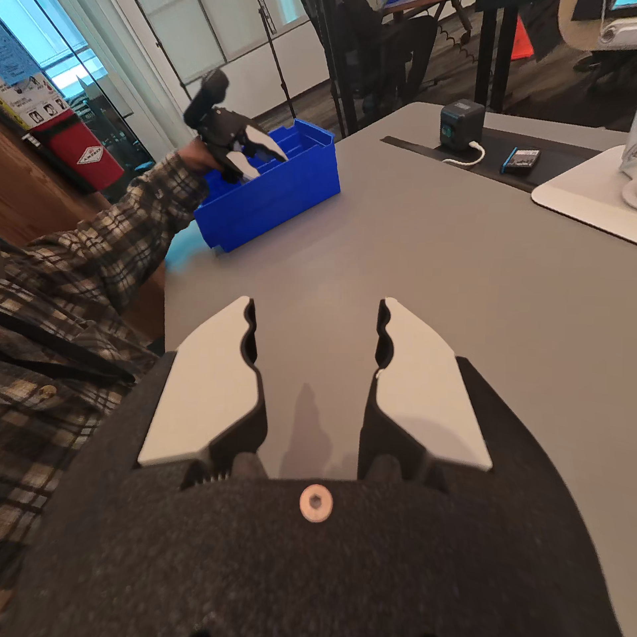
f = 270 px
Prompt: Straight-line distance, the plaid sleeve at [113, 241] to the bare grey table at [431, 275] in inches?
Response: 20.3in

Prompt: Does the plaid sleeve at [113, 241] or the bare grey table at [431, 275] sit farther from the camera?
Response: the plaid sleeve

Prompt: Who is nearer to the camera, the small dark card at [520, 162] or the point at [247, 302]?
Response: the point at [247, 302]

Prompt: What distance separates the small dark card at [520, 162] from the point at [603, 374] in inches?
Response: 13.7in

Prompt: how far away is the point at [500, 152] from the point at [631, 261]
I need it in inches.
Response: 11.4in

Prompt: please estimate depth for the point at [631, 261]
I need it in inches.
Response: 10.7in

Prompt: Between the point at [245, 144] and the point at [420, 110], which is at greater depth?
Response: the point at [420, 110]

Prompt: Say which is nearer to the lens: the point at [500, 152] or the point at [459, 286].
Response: the point at [459, 286]

